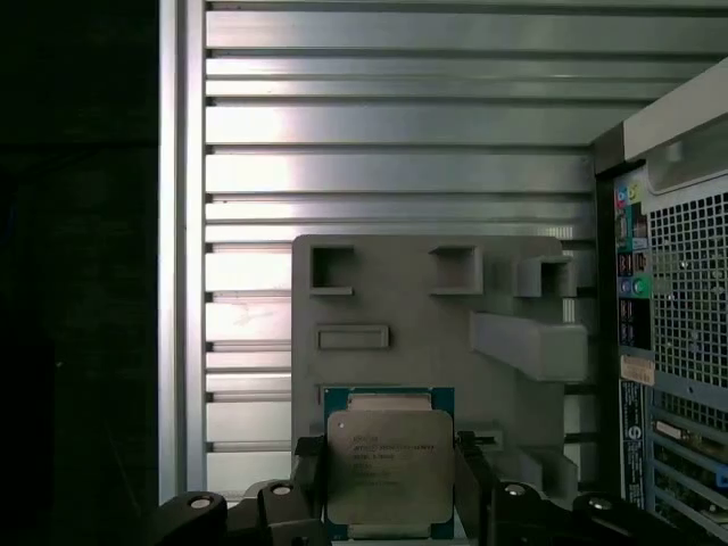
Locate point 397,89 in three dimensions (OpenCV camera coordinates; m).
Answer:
(0.030, -0.155, 0.371)

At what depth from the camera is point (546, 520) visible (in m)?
0.103

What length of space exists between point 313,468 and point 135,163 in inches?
49.53

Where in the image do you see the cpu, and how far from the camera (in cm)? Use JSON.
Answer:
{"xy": [389, 469], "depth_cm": 15.1}

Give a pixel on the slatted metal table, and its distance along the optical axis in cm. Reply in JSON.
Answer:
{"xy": [387, 126], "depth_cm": 37.0}

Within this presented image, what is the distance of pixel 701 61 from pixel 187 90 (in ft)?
1.420

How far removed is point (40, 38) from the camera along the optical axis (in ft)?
3.895

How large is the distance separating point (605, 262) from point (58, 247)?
1287mm

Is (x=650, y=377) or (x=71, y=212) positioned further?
(x=71, y=212)

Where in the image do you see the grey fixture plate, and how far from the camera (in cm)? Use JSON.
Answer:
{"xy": [411, 289], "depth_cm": 36.0}

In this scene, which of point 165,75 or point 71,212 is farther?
point 71,212

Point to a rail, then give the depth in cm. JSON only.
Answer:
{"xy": [170, 228], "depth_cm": 36.0}

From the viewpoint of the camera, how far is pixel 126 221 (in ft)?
3.881

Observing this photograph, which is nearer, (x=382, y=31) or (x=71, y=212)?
(x=382, y=31)

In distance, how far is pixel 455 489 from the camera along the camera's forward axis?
0.478 ft

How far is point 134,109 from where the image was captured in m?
1.188

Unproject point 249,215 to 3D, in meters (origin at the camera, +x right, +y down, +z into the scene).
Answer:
(-0.091, -0.050, 0.366)

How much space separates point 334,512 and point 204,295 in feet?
0.823

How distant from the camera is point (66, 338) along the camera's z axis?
1172 millimetres

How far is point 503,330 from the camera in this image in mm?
288

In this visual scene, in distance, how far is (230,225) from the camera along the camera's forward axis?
1.196 feet
